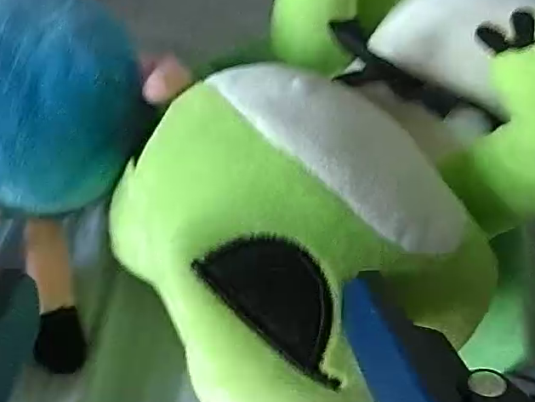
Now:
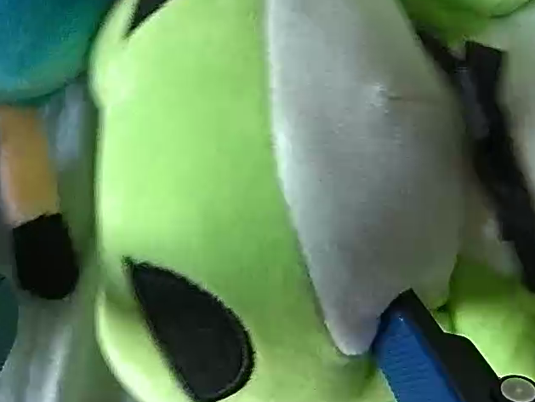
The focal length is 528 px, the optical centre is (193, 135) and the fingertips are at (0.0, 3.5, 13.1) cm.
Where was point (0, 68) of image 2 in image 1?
[38, 196]
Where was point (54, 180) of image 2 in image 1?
[70, 282]
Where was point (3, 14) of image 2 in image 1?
[45, 155]
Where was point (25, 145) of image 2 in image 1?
[49, 250]
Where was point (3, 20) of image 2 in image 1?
[44, 160]
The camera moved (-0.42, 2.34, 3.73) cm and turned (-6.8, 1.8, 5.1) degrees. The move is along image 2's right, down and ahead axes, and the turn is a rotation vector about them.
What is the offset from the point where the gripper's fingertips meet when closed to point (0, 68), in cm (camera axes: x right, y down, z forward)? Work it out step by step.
Same point in image 1: (38, 196)
Lens distortion: too large to triangulate
Depth by eye ≈ 13.8 cm
Right of the camera ≈ -5.3 cm
Down from the camera ≈ -1.8 cm
From the fingertips = (right, down, depth) − fingertips = (-5.3, -1.8, 13.8) − (0.0, 3.5, 13.1) = (-5.3, -5.3, 0.7) cm
Between the fingers? no
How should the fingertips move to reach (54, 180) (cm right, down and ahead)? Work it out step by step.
Same point in image 1: (70, 282)
Lens distortion: too large to triangulate
Depth by eye ≈ 17.2 cm
Right of the camera ≈ -4.7 cm
Down from the camera ≈ 1.5 cm
From the fingertips = (right, down, depth) − fingertips = (-4.7, 1.5, 17.2) − (0.0, 3.5, 13.1) = (-4.7, -2.0, 4.1) cm
Between the fingers? no
